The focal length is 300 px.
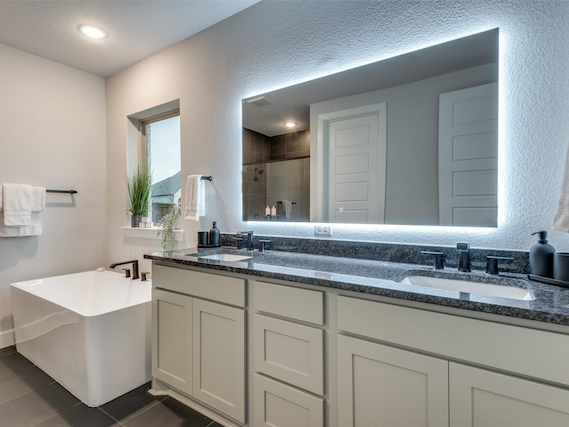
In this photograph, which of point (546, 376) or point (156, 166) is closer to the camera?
point (546, 376)

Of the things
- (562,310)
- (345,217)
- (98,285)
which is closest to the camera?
(562,310)

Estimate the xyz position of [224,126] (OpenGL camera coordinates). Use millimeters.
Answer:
(-465, 673, -2294)

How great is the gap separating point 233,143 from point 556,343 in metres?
2.03

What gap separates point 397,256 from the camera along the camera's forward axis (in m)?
1.53

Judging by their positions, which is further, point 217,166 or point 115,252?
point 115,252

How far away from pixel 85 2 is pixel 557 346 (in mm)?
3077

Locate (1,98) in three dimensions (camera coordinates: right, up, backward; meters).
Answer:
(-2.44, 0.99, -2.56)

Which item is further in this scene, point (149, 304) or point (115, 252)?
point (115, 252)

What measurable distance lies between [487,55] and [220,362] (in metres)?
1.94

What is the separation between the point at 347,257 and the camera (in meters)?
1.69

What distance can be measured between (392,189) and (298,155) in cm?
64

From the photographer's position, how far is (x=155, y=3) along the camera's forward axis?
6.84 feet

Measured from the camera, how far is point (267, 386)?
1341 mm

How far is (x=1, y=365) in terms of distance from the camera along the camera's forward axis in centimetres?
223

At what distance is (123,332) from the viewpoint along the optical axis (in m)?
1.87

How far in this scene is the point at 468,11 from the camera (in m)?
1.41

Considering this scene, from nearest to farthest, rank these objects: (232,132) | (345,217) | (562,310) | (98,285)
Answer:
(562,310)
(345,217)
(232,132)
(98,285)

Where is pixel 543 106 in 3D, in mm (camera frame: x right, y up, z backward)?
(1095, 452, -1257)

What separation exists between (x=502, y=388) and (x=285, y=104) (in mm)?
1789

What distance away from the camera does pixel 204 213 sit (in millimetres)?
2356

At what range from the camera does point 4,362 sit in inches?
89.6

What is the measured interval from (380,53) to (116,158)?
9.18 ft
